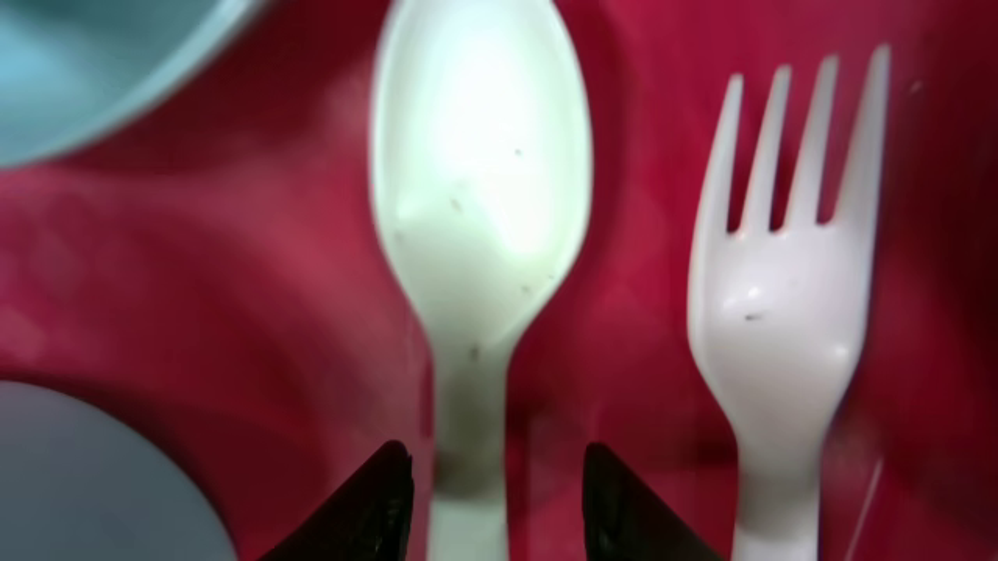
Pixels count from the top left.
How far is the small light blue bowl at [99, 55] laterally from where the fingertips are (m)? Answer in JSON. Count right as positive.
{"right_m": -0.063}
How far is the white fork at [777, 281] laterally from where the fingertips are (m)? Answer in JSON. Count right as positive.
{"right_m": 0.043}
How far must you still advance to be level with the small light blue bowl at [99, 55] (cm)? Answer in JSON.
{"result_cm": 1.5}
